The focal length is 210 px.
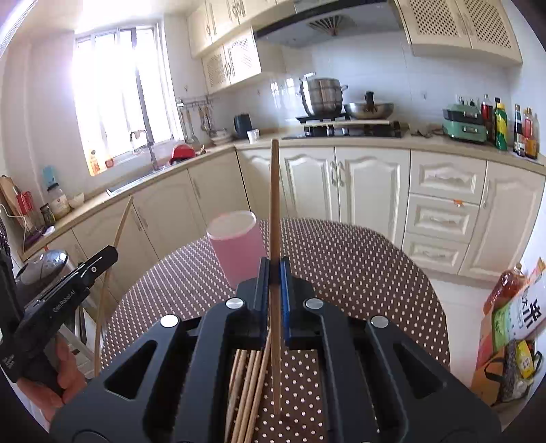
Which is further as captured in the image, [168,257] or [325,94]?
[325,94]

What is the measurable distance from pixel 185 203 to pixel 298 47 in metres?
1.52

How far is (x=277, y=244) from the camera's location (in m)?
0.12

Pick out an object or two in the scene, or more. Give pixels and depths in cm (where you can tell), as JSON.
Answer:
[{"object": "stove", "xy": [345, 130], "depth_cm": 109.7}, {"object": "metal cooker", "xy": [44, 266]}, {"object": "oil bottle", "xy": [505, 286]}, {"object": "pink cup", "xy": [235, 247], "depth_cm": 29.7}]

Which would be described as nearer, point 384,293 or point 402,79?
point 384,293

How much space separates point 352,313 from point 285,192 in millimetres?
1244

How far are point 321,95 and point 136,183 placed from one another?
4.221 feet

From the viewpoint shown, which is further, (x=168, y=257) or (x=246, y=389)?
(x=168, y=257)

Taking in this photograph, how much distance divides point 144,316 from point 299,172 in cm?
116.3

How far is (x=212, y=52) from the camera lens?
1.57m

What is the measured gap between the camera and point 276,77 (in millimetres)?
1668

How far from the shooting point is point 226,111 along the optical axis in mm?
2061

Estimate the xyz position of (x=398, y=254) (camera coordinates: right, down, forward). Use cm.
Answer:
(22.5, 8.0, 32.9)

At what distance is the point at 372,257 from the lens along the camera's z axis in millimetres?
341

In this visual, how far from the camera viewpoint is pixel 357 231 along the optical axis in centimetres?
41.9

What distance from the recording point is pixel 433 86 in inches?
35.95

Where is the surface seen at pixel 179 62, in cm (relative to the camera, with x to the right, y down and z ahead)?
(-93.0, -145.0, 153.5)

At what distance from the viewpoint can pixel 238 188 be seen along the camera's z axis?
5.482 ft
